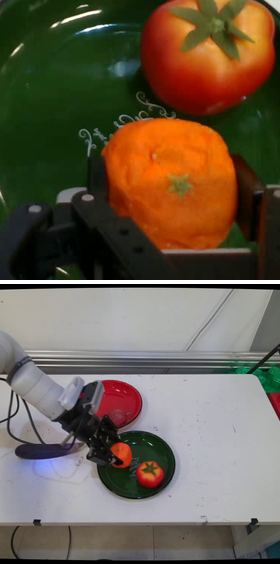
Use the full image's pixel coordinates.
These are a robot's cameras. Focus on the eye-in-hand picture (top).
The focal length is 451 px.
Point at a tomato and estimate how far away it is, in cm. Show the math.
Position in the image: (207, 46)
Edge pixels: (155, 91), (260, 4)
Apparent size = √((260 − 155)² + (91 − 4)²) = 136 px
True size ≈ 7.3 cm
Distance from the camera = focal length × true size ÷ apparent size = 451 × 7.3 ÷ 136 = 24.2 cm
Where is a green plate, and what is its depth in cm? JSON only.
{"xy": [29, 114], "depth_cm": 28.0}
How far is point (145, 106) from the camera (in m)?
0.284
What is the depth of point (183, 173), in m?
0.160
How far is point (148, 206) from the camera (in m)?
0.155
